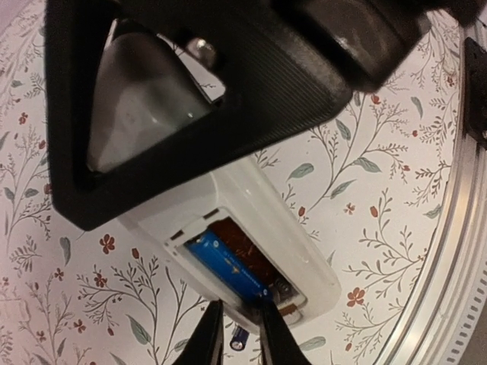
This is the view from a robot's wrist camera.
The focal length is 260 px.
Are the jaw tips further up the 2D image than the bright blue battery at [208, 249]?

no

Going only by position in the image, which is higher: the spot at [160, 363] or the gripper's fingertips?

the gripper's fingertips

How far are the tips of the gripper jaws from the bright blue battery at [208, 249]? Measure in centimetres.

3.3 cm

